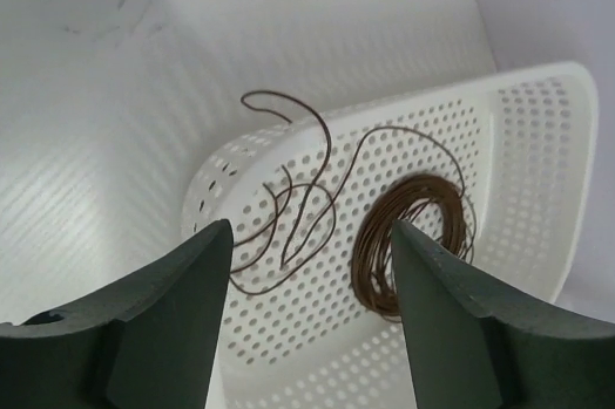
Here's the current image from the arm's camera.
Where should a robot be, left or right of the brown coil seen at 414,193, to pull it away from the side edge of the picture it's nearest?
=> Left
If you stood beside the camera facing the same way as the lens, which side is the brown coil seen at 414,193 on, right or left?
=> Right
